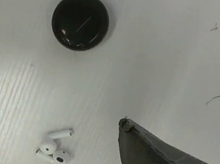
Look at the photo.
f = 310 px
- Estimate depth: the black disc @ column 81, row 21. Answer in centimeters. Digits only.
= 25.8
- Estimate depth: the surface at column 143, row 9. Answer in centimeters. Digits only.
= 27.6
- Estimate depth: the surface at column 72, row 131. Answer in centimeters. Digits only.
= 28.2
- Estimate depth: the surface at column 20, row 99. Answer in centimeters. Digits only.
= 28.2
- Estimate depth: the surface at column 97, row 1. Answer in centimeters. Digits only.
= 26.0
